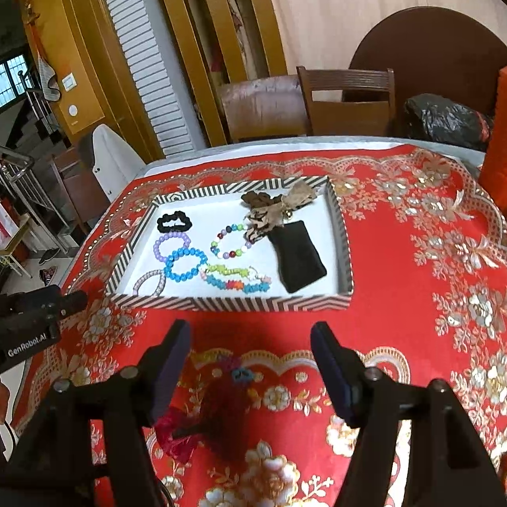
Prompt: If this photo were mirrored top-to-bottom, would the black scrunchie appear on the right or left of the black pouch?
Response: left

Prompt: After a horizontal mirror of the image, is the black pouch found to the left or right of the black scrunchie?
Response: left

